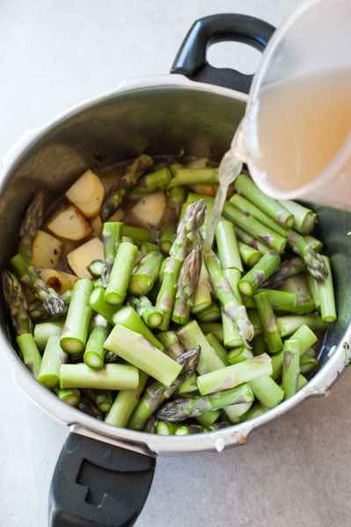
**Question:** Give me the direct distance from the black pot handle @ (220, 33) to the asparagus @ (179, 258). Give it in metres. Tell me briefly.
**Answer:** About 0.137 metres.

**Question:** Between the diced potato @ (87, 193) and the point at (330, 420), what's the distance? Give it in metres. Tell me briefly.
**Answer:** Just about 0.209 metres.

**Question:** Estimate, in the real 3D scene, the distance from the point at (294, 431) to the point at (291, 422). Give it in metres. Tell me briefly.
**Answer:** Somewhere around 0.006 metres.

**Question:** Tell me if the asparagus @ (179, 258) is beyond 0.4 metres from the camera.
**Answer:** yes

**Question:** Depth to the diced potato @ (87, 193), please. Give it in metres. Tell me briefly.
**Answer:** Roughly 0.606 metres.

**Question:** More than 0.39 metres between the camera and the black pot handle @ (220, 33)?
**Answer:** yes

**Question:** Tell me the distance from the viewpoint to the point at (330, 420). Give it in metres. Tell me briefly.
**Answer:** The depth is 0.582 metres.

